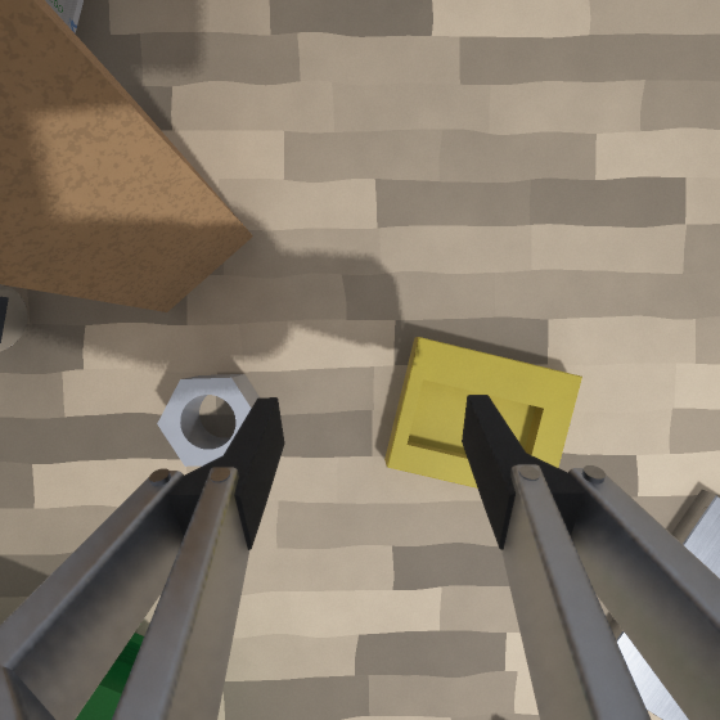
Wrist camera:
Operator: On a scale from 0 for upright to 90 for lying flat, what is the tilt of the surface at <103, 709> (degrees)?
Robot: 0
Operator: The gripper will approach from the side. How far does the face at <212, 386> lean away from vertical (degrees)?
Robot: 90
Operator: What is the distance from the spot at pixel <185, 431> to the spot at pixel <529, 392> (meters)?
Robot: 0.157
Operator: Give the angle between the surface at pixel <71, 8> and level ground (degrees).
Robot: 90
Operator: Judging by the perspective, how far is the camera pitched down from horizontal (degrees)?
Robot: 87
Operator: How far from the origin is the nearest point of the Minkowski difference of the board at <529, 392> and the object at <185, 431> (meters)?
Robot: 0.061
